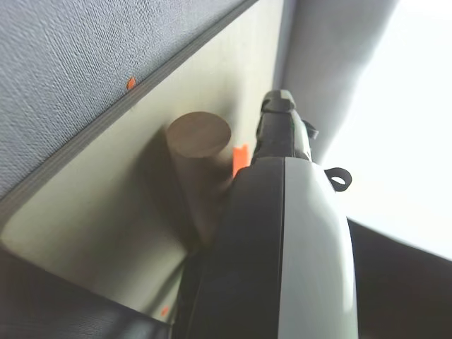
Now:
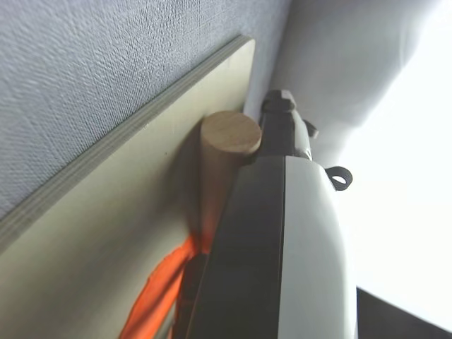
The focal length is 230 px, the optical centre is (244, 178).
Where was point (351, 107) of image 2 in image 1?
[360, 45]
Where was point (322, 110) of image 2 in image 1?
[336, 52]
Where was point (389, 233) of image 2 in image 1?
[407, 169]
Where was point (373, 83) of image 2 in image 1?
[375, 20]
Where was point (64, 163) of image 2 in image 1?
[210, 26]
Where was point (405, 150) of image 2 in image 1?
[411, 79]
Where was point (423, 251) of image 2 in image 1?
[441, 183]
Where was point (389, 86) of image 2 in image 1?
[389, 20]
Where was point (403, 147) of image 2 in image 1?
[408, 76]
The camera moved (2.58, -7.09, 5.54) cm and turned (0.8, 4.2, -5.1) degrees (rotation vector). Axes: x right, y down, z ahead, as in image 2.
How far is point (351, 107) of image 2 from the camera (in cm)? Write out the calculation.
In image 1: (360, 45)
Lens distortion: small
Without the rotation = (360, 45) rotated by (-0.8, -4.2, 5.1) degrees = (349, 63)
Disparity in y = 63 - 107 = -44 px
Pixels from centre = 63 - 178 = -115 px
Depth = (focal length × move down - pixels from centre × move ahead) / disparity = (230 × (-7.09) - (-115) × 5.54) / (-44) = (-1630.7 - (-637.1)) / (-44) = -993.6 / (-44) = 22.6 cm
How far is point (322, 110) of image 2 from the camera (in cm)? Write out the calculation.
In image 1: (336, 52)
Lens distortion: small
Without the rotation = (336, 52) rotated by (-0.8, -4.2, 5.1) degrees = (327, 67)
Disparity in y = 67 - 110 = -43 px
Pixels from centre = 67 - 178 = -111 px
Depth = (focal length × move down - pixels from centre × move ahead) / disparity = (230 × (-7.09) - (-111) × 5.54) / (-43) = (-1630.7 - (-614.94)) / (-43) = -1015.76 / (-43) = 23.6 cm
